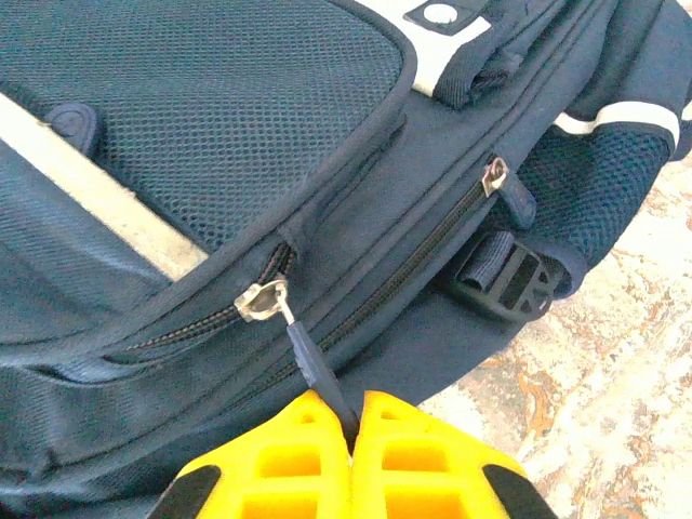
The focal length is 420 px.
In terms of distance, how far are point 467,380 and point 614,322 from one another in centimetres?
8.7

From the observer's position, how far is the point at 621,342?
22.2 cm

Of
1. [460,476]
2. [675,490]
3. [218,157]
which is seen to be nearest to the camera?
[460,476]

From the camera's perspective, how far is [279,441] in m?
0.072

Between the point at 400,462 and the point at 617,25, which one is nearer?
the point at 400,462

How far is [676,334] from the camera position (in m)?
0.222

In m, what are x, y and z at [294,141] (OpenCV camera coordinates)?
(-0.017, -0.037, 0.131)

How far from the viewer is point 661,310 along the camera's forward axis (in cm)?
22.7

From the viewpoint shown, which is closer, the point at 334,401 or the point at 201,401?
the point at 334,401

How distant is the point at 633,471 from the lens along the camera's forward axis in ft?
0.659

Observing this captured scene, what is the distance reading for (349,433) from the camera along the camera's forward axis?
7.7cm

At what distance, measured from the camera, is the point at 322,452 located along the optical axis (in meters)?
0.069

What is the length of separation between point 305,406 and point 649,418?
0.683 feet

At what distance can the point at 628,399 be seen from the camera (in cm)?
21.2

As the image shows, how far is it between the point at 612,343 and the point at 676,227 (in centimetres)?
8.4

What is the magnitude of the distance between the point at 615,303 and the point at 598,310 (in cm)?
1.1

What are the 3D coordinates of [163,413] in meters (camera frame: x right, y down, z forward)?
(-0.059, 0.049, 0.133)

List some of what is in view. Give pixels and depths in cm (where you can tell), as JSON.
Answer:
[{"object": "marbled table", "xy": [606, 401], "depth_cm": 21.2}, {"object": "strap buckle", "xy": [508, 279]}, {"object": "zip slider", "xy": [261, 300]}]
